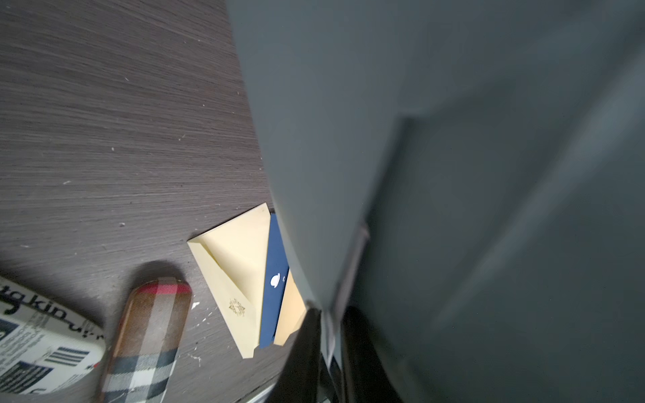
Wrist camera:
Input: By how much, and which way, is the envelope seen at (229, 249) off to the side of the gripper?
Options: left: 14 centimeters | right: 14 centimeters
Output: left: 14 centimeters
Input: The envelope seen at (229, 249) — depth?
Options: 59 centimeters | 16 centimeters | 31 centimeters
Output: 31 centimeters
